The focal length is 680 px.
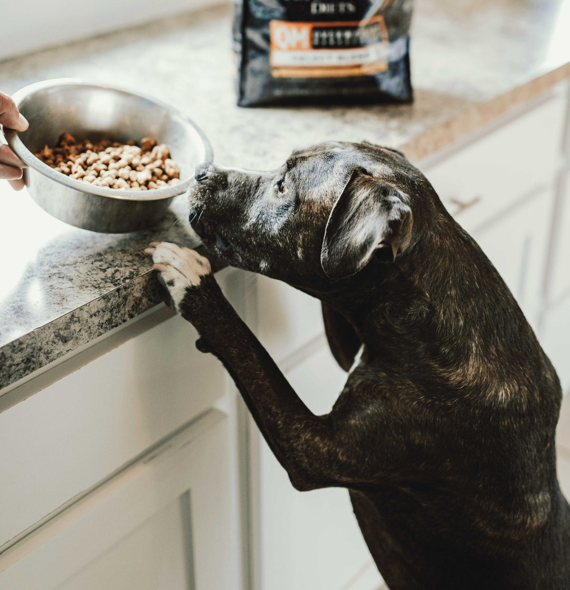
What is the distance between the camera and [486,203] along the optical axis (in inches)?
62.9

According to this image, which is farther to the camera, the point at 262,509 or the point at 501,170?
the point at 501,170

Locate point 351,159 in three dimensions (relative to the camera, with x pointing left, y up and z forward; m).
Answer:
(-0.10, 0.20, 0.98)

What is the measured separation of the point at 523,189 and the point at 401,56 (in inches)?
19.8

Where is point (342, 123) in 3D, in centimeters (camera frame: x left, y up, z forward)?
(-12, 35, 140)

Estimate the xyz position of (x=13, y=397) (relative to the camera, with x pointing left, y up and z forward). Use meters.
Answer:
(0.33, -0.12, 0.82)

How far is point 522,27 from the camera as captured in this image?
1.95m

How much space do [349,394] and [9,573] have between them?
52 centimetres

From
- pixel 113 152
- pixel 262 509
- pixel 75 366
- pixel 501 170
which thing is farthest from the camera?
pixel 501 170

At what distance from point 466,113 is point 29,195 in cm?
91

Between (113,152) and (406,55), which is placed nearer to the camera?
(113,152)

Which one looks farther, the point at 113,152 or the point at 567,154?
the point at 567,154

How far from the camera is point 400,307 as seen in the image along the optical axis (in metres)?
0.97

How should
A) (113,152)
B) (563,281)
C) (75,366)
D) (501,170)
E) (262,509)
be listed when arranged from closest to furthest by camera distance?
(75,366)
(113,152)
(262,509)
(501,170)
(563,281)

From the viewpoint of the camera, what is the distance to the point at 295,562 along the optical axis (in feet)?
4.75

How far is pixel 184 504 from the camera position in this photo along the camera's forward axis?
3.74ft

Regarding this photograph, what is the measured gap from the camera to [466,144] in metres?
1.49

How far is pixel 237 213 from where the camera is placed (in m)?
1.02

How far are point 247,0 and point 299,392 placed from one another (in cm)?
78

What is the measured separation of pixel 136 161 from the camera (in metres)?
1.04

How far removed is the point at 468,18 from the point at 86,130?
138 cm

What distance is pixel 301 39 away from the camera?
1.38 metres

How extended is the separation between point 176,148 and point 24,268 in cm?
32
